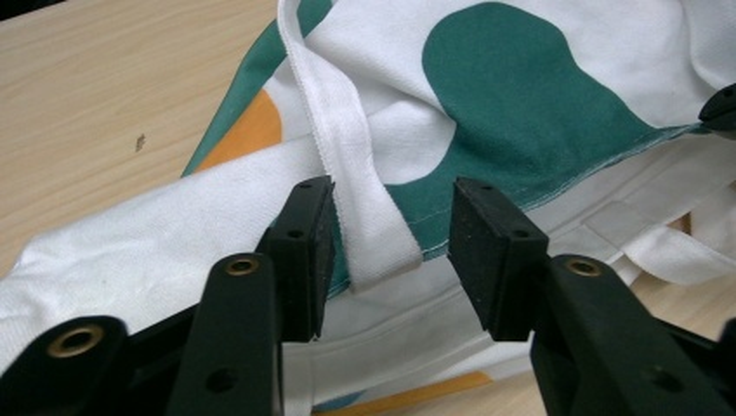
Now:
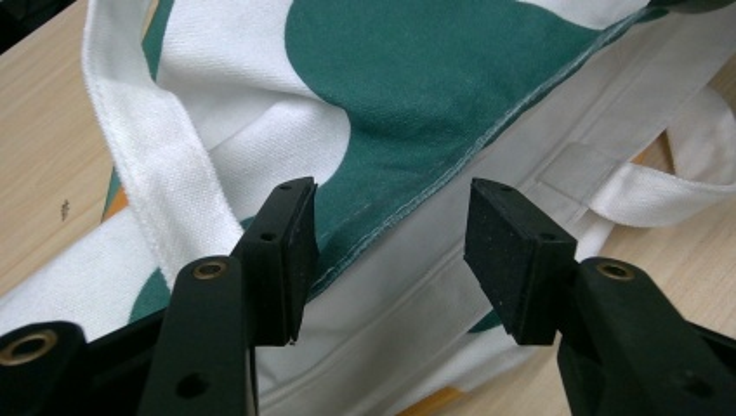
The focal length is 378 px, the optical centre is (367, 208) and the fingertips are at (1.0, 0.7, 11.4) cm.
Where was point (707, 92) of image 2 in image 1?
[730, 191]
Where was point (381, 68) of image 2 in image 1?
[491, 101]
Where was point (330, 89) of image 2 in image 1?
[454, 105]
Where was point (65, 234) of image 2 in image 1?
[137, 163]
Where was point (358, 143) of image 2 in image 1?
[454, 152]
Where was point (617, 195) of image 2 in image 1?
[650, 248]
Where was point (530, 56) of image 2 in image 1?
[597, 129]
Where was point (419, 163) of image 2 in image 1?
[499, 184]
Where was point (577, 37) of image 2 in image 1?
[635, 127]
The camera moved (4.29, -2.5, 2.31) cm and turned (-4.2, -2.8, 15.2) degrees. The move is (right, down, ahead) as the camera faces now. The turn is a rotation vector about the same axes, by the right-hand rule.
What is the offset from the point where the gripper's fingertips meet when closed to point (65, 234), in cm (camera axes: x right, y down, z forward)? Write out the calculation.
Same point in image 1: (137, 163)
Lens distortion: small
Corrected for the turn = (137, 163) rotated by (4.2, 2.8, -15.2) degrees = (153, 195)
Disparity in x = 153 - 65 = 88 px
Pixels from centre = 153 - 367 = -214 px
Depth = (focal length * move right - pixels from centre * move ahead) / disparity = (378 * 4.29 - (-214) * 2.31) / 88 = (1621.62 - (-494.34)) / 88 = 2115.96 / 88 = 24.0 cm
Right of the camera ~ -19.4 cm
Down from the camera ~ 1.7 cm
From the fingertips = (right, down, depth) - fingertips = (-19.4, 1.7, 24.0) - (1.0, 0.7, 11.4) = (-20.4, 1.0, 12.6) cm
Between the fingers? no
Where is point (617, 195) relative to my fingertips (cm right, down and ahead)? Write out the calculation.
Same point in image 1: (650, 248)
Lens distortion: small
Corrected for the turn = (650, 248) rotated by (4.2, 2.8, -15.2) degrees = (677, 140)
Disparity in x = 677 - 617 = 60 px
Pixels from centre = 677 - 367 = 310 px
Depth = (focal length * move right - pixels from centre * move ahead) / disparity = (378 * 4.29 - 310 * 2.31) / 60 = (1621.62 - 716.1) / 60 = 905.52 / 60 = 15.1 cm
Right of the camera = (x - centre x) * depth / focal length = (617 - 367) * 15.1 / 378 = 10.0 cm
Down from the camera = (y - centre y) * depth / focal length = (195 - 208) * 15.1 / 378 = -0.5 cm
From the fingertips = (right, down, depth) - fingertips = (10.0, -0.5, 15.1) - (1.0, 0.7, 11.4) = (9.0, -1.2, 3.7) cm
Between the fingers? no
